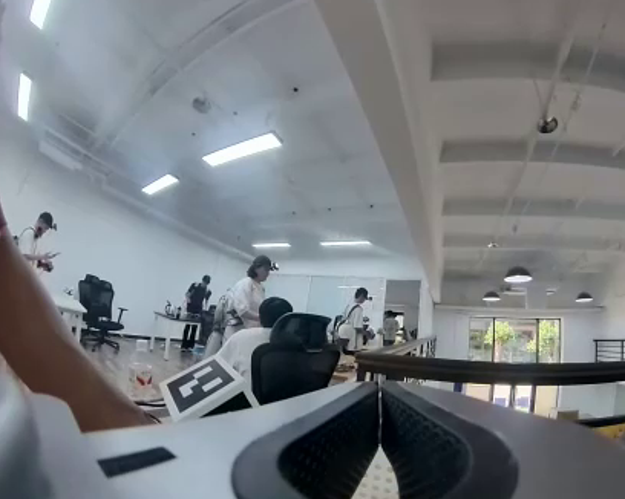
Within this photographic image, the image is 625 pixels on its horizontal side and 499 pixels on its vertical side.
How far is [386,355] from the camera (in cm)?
81.7

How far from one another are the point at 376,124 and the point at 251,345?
51.34 inches

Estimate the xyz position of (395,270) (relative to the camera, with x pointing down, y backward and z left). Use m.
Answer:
(0.479, -5.177, -1.939)

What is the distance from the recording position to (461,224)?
4327mm

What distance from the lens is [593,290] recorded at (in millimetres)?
3071

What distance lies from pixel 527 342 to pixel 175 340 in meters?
8.332

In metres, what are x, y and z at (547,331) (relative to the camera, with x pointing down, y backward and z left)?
(1.941, -3.462, -5.473)

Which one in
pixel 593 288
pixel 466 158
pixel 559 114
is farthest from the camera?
pixel 593 288

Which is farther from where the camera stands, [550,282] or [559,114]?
[550,282]

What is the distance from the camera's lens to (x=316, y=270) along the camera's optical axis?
6142 mm

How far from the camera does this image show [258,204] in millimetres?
5706

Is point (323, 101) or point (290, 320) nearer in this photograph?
point (290, 320)

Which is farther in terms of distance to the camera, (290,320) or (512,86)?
(512,86)

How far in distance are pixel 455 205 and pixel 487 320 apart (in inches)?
120.51

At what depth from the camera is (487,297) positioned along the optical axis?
15.094 feet

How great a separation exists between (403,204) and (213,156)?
2.279 meters

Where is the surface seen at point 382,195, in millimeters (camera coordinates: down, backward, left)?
(-1078, -4318, -1309)

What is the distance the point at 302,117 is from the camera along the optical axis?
3.016 metres

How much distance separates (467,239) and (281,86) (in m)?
4.845

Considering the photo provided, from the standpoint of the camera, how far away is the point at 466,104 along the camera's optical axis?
2.092 meters

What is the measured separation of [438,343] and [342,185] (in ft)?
14.415

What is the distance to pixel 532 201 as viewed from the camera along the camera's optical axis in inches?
119.92

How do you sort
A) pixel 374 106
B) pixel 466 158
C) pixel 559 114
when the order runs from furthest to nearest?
pixel 466 158
pixel 559 114
pixel 374 106
